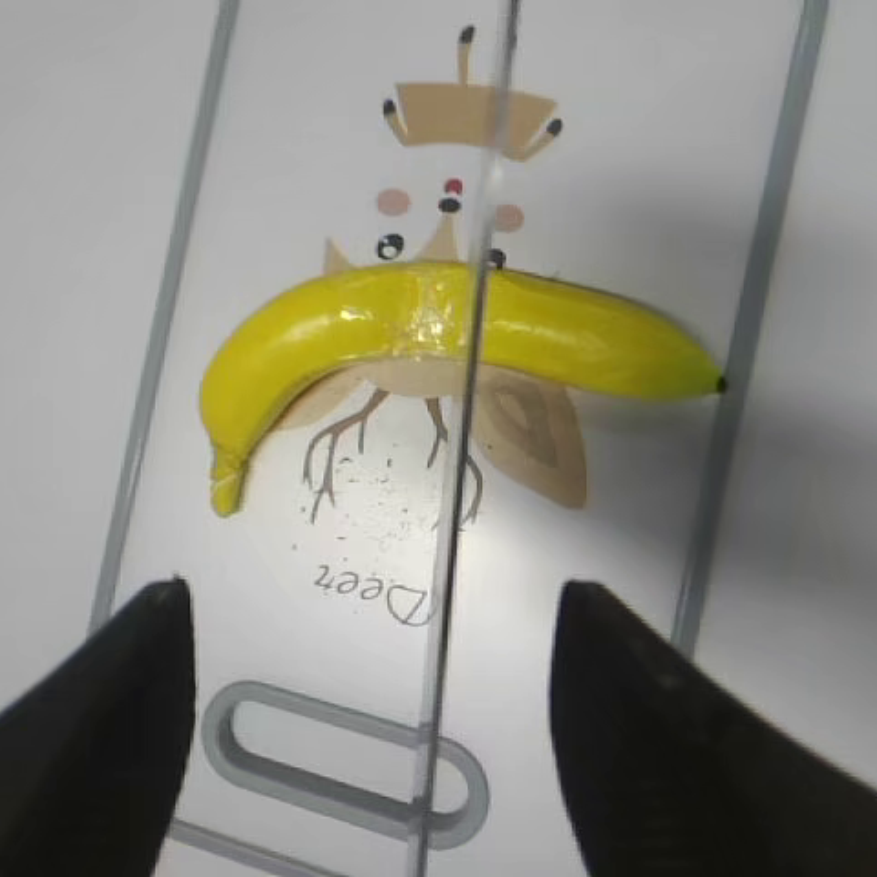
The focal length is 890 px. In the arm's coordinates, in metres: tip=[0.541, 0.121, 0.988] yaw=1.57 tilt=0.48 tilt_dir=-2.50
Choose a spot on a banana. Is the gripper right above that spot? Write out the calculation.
Banana: pixel (315, 337)
Where the gripper would land: (535, 515)
Error right in the picture ≈ -0.072 m
Error up in the picture ≈ 0.062 m
Picture right, in the arm's axes = (cos(yaw), sin(yaw)) = (cos(1.57), sin(1.57)) = (0.001, 1.000)
Picture up, in the arm's axes = (-sin(yaw), cos(yaw)) = (-1.000, 0.001)
Move = error right * picture right + error up * picture up = -0.072 * (0.001, 1.000) + 0.062 * (-1.000, 0.001) = (-0.062, -0.072) m
New position = tip + move = (0.541, 0.121) + (-0.062, -0.072) = (0.479, 0.049) m
Length of the move = sqrt((-0.062)^2 + (-0.072)^2) = 0.095 m
Lined up (within 0.02 m)? 0.095 >= 0.02, so no
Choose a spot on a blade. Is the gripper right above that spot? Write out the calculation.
Blade: pixel (454, 507)
Where the gripper would land: (535, 515)
Error right in the picture ≈ -0.030 m
Error up in the picture ≈ 0.002 m
Picture right, in the arm's axes = (cos(yaw), sin(yaw)) = (cos(1.57), sin(1.57)) = (0.001, 1.000)
Picture up, in the arm's axes = (-sin(yaw), cos(yaw)) = (-1.000, 0.001)
Move = error right * picture right + error up * picture up = -0.030 * (0.001, 1.000) + 0.002 * (-1.000, 0.001) = (-0.002, -0.030) m
New position = tip + move = (0.541, 0.121) + (-0.002, -0.030) = (0.539, 0.091) m
Length of the move = sqrt((-0.002)^2 + (-0.030)^2) = 0.030 m
Lined up (within 0.02 m)? 0.030 >= 0.02, so no
